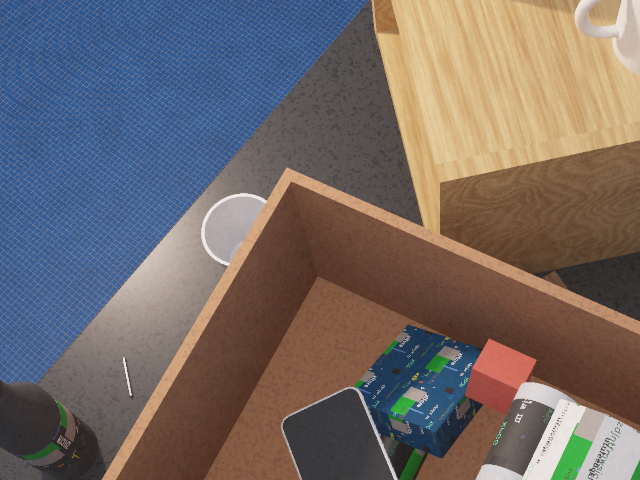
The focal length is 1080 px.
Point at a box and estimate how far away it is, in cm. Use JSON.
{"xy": [422, 390], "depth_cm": 93.0}
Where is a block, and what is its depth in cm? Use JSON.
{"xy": [499, 376], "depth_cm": 88.3}
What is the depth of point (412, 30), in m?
0.91
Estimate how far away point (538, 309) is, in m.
0.88
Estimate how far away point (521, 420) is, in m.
0.83
